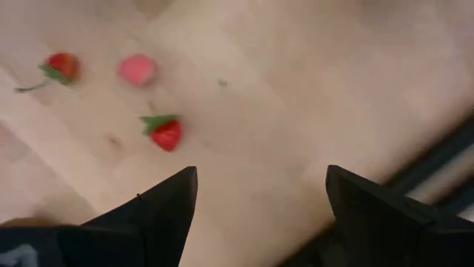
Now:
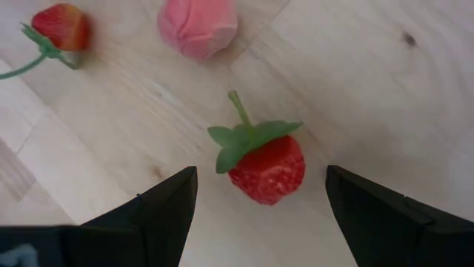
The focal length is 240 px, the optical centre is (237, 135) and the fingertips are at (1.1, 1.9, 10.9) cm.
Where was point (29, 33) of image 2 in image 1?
[44, 67]
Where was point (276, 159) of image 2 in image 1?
[169, 129]
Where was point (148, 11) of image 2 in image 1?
[109, 60]
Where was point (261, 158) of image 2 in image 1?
[162, 128]
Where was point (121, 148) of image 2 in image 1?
[92, 129]
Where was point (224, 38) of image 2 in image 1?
[148, 79]
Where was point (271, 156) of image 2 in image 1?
[167, 128]
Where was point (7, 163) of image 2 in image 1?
[6, 138]
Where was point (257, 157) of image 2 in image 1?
[161, 128]
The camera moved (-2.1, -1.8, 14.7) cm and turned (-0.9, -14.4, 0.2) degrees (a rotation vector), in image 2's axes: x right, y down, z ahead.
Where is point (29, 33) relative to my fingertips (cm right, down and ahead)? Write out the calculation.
Match in image 1: (44, 67)
Lens distortion: small
Without the rotation = (44, 67) rotated by (0.9, 14.4, -0.2) degrees = (127, 74)
Disparity in x = 127 − 29 = 98 px
Pixels from centre = 127 − 237 = -110 px
Depth = (focal length × move right − pixels from centre × move ahead) / disparity = (240 × (-2.1) − (-110) × 14.7) / 98 = (-504 − (-1617)) / 98 = 1113 / 98 = 11.4 cm
Right of the camera = (x − centre x) × depth / focal length = (29 − 237) × 11.4 / 240 = -9.9 cm
Down from the camera = (y − centre y) × depth / focal length = (33 − 135) × 11.4 / 240 = -4.8 cm
Offset = (right, down, depth) − fingertips = (-9.9, -4.8, 11.4) − (1.1, 1.9, 10.9) = (-11.0, -6.7, 0.5) cm
If I closed now, would that point be between the fingertips? no
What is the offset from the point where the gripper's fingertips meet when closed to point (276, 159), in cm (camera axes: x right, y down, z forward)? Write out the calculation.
Match in image 1: (169, 129)
Lens distortion: small
Without the rotation = (169, 129) rotated by (0.9, 14.4, -0.2) degrees = (231, 126)
Disparity in x = 231 − 276 = -45 px
Pixels from centre = 231 − 237 = -6 px
Depth = (focal length × move right − pixels from centre × move ahead) / disparity = (240 × (-2.1) − (-6) × 14.7) / (-45) = (-504 − (-88.2)) / (-45) = -415.8 / (-45) = 9.2 cm
Right of the camera = (x − centre x) × depth / focal length = (276 − 237) × 9.2 / 240 = 1.5 cm
Down from the camera = (y − centre y) × depth / focal length = (159 − 135) × 9.2 / 240 = 0.9 cm
Offset = (right, down, depth) − fingertips = (1.5, 0.9, 9.2) − (1.1, 1.9, 10.9) = (0.4, -1.0, -1.7) cm
If I closed now, would that point be between the fingertips? maybe
